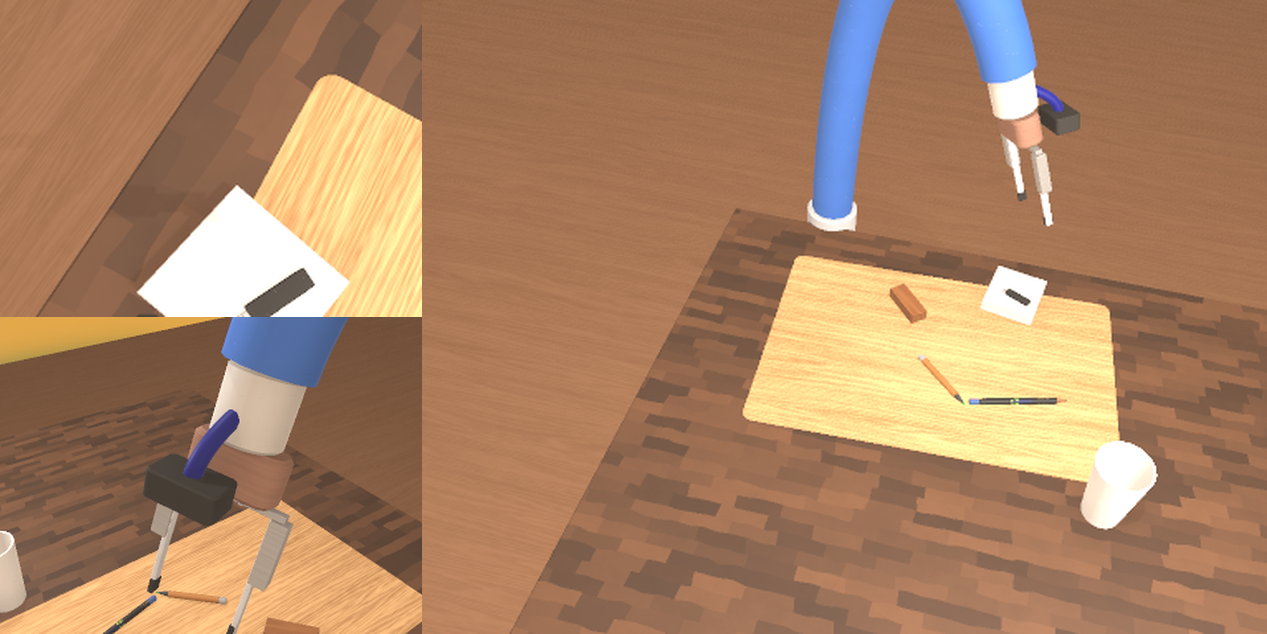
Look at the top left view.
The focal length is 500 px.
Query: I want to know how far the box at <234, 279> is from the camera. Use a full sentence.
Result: The distance from the camera to the box at <234, 279> is 11.8 inches.
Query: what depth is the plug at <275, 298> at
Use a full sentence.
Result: The range from the camera to the plug at <275, 298> is 11.4 inches.
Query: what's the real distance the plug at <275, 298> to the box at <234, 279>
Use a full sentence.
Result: A string stretched from the plug at <275, 298> to the box at <234, 279> would measure 1.1 inches.
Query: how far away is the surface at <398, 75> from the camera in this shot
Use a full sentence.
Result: Measured from the camera, the surface at <398, 75> is 13.9 inches away.
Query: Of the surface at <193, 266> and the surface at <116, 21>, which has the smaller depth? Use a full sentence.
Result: Comparing the surface at <193, 266> with the surface at <116, 21>, the nearer to the camera is the surface at <193, 266>.
